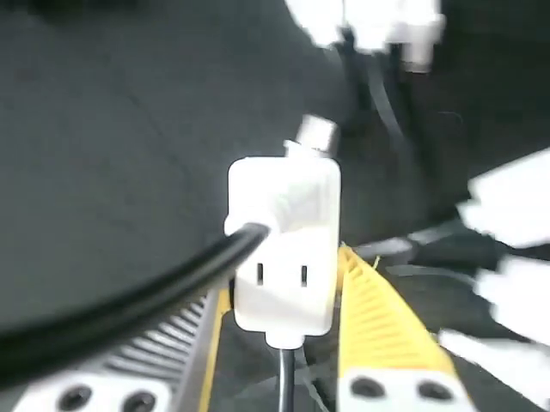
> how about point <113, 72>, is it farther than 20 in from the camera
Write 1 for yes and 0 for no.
0
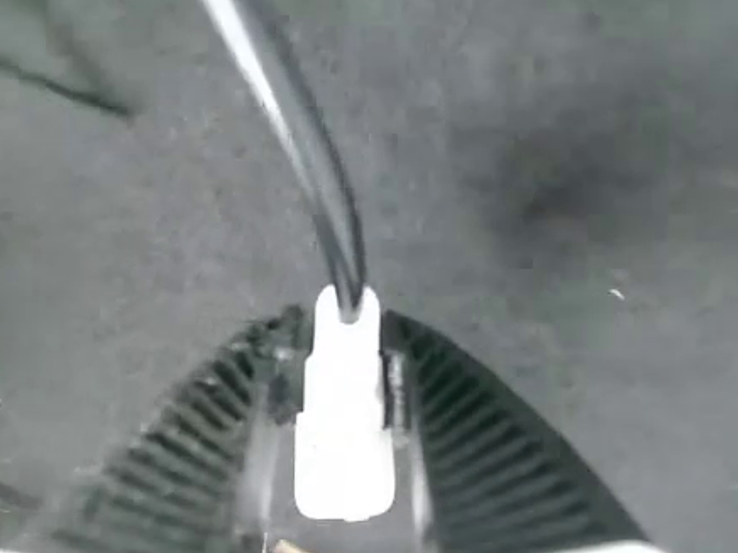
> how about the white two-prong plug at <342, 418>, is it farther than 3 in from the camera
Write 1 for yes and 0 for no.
1
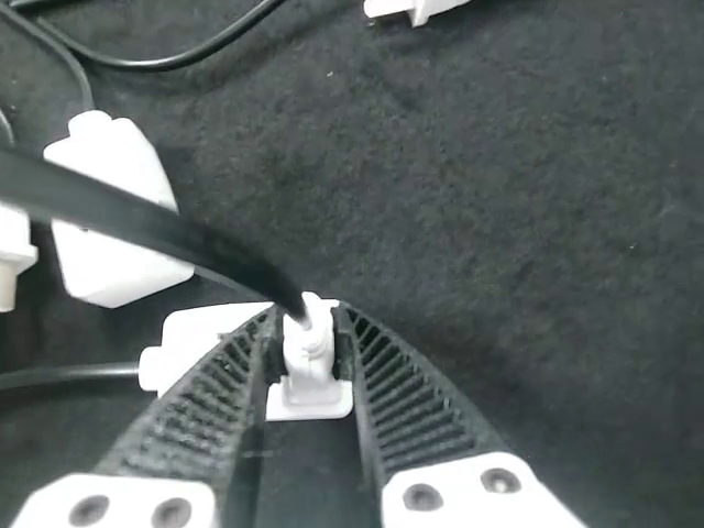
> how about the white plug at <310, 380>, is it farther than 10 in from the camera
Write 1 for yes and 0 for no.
0
